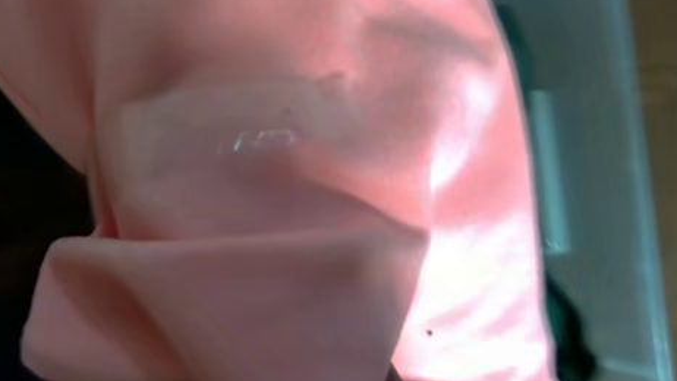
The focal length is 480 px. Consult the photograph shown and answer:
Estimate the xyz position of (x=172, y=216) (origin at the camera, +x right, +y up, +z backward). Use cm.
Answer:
(-3.8, -0.6, -10.5)

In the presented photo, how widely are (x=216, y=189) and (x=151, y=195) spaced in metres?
0.01

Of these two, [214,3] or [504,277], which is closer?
[214,3]

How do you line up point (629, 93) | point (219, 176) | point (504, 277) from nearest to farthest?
point (219, 176) < point (504, 277) < point (629, 93)

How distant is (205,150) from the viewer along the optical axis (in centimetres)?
11.0

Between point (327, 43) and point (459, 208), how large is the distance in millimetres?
70

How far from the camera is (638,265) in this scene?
0.26 m

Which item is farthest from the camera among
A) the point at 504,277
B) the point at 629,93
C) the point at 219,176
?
the point at 629,93

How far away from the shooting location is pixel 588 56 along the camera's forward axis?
0.25 m

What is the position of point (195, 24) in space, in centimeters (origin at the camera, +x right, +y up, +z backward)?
(-3.5, 4.1, -11.4)

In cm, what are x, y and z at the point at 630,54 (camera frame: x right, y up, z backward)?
(14.2, 6.6, -24.4)

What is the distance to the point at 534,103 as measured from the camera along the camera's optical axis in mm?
262

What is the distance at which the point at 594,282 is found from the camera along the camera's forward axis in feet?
0.88

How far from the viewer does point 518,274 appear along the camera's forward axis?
0.18 meters

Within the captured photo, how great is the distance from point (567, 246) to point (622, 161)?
52 mm

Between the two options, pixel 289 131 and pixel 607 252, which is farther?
pixel 607 252

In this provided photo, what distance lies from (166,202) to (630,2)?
0.811 ft

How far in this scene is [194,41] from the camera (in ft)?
0.37

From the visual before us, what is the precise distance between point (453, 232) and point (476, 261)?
0.02 metres

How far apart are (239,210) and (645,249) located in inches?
8.98

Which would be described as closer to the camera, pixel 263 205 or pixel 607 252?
pixel 263 205

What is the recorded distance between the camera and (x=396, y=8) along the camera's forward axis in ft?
0.44

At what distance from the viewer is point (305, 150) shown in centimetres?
11.7
